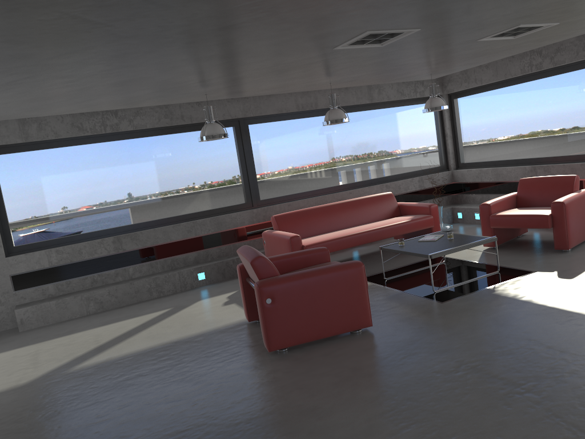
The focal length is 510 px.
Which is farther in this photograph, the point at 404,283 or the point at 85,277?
the point at 85,277

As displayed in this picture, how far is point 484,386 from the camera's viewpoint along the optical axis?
11.2 feet

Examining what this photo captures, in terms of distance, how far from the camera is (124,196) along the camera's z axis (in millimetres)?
7585

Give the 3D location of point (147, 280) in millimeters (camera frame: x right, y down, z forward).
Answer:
(-2102, 880, 7326)

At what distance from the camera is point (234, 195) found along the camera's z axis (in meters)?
8.32

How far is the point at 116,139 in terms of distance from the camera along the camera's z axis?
7451mm

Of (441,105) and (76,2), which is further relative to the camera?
(441,105)

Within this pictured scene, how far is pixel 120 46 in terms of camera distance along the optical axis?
3.48m

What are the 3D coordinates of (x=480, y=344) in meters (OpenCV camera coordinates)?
(1.52, 1.01, 4.10)

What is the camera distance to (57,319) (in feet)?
22.5

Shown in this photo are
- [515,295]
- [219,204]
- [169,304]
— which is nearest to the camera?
[515,295]

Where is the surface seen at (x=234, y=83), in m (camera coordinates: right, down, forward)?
(-0.67, -1.56, 5.81)

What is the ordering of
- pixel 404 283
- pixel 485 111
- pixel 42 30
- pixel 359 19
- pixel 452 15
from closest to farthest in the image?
pixel 42 30 → pixel 359 19 → pixel 452 15 → pixel 404 283 → pixel 485 111

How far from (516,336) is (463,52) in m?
3.56

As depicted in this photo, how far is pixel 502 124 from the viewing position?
9003mm

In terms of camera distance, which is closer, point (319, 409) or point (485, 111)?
point (319, 409)

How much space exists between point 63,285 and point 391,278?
14.9ft

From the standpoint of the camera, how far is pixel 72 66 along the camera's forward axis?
3814 millimetres

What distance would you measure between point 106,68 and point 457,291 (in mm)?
4143

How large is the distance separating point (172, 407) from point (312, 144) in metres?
5.89

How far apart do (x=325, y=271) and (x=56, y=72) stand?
2758mm

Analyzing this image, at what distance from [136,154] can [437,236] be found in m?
4.53

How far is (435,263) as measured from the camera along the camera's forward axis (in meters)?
6.92
